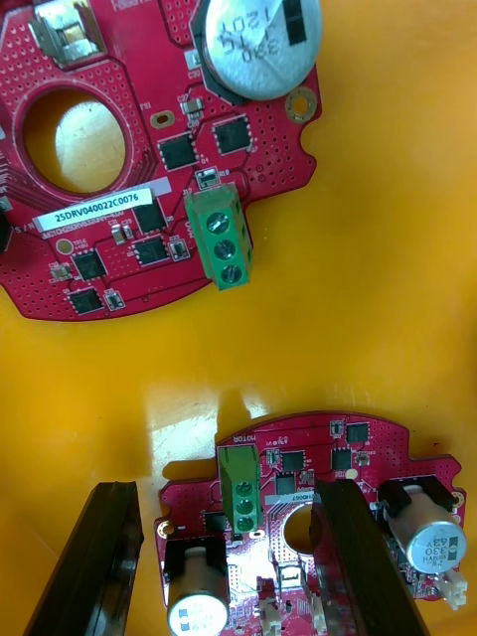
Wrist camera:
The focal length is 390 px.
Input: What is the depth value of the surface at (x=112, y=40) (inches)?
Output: Roughly 2.5 in from the viewpoint.
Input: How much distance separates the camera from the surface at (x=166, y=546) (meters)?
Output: Somewhere near 0.110 m.
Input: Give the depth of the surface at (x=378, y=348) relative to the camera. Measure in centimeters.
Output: Depth: 10.1 cm.
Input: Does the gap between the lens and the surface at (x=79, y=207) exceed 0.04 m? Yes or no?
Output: Yes
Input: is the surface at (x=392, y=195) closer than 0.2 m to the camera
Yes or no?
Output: Yes
